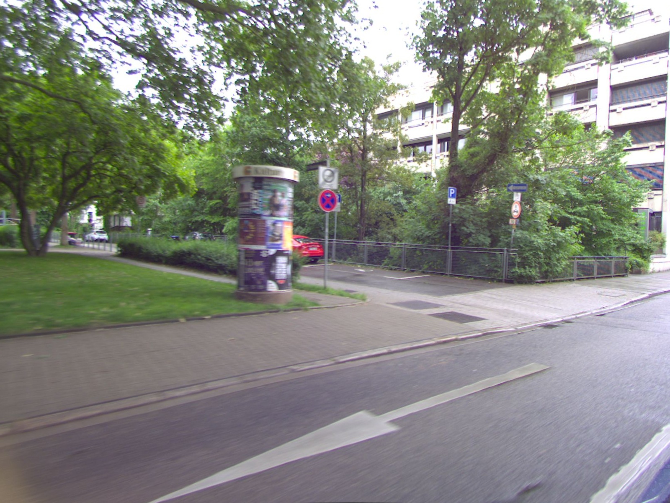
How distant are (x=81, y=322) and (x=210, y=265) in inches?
367

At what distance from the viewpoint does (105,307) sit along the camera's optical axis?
7315 millimetres

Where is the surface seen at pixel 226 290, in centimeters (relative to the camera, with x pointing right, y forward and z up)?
(-251, 975, -87)

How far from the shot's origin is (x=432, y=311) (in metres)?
8.86

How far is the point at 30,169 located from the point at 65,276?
13444 millimetres

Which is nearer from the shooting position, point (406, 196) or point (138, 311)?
point (138, 311)

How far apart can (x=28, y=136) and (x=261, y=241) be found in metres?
15.2

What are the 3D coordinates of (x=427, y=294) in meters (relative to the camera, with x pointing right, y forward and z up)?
(2.57, 11.44, -1.15)

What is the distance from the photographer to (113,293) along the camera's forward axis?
8.57 meters

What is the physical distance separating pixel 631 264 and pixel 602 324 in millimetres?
15004

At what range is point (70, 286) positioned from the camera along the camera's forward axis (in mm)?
9310

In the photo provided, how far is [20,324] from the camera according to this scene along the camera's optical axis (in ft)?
19.8

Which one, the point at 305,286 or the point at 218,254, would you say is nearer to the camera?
the point at 305,286

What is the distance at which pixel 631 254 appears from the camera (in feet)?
67.7

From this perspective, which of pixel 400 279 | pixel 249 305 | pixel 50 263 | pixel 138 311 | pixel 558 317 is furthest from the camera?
pixel 50 263

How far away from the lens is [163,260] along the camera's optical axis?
60.6ft

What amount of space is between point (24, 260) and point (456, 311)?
16.8 meters

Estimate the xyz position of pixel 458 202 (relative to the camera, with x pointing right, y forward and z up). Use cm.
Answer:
(541, 1787, 207)

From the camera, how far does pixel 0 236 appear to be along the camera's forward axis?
3286cm

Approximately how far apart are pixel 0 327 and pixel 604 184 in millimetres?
23684

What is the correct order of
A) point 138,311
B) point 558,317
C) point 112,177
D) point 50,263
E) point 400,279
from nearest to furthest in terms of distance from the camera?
point 138,311 → point 558,317 → point 400,279 → point 50,263 → point 112,177

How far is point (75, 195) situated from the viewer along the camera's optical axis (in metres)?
24.7
